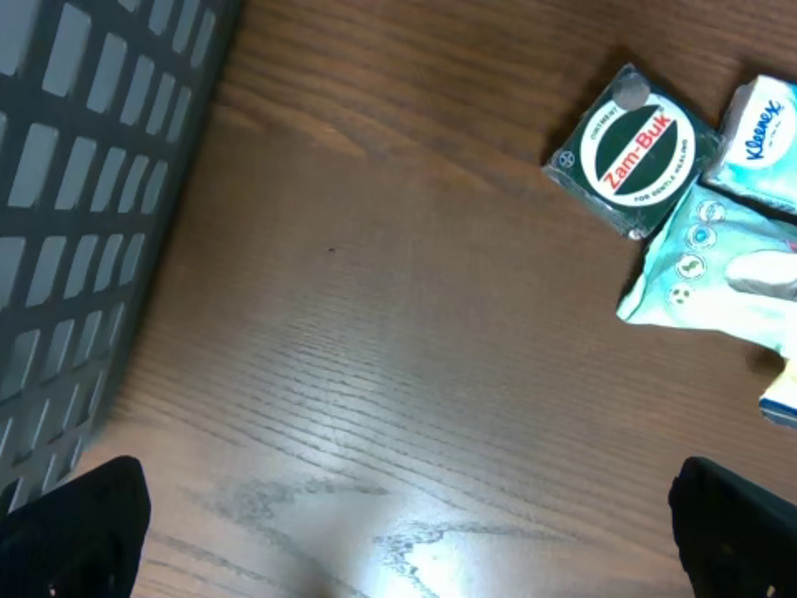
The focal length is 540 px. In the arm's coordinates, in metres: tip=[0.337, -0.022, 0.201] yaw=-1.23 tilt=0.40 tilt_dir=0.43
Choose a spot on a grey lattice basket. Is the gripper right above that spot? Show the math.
Grey lattice basket: pixel (40, 93)
Going straight down, the gripper lands at: (415, 337)
Offset right in the picture ≈ -0.107 m
Offset up in the picture ≈ 0.088 m
Picture right, in the arm's axes = (cos(yaw), sin(yaw)) = (cos(-1.23), sin(-1.23)) = (0.334, -0.942)
Picture up, in the arm's axes = (-sin(yaw), cos(yaw)) = (0.942, 0.334)
Move = offset right × picture right + offset up × picture up = -0.107 × (0.334, -0.942) + 0.088 × (0.942, 0.334) = (0.047, 0.130) m
Goal = tip + move = (0.337, -0.022) + (0.047, 0.130) = (0.384, 0.108) m
Distance to move = √(0.047² + 0.130²) = 0.138 m
Lined up (within 0.02 m)? 0.138 ≥ 0.02, so no
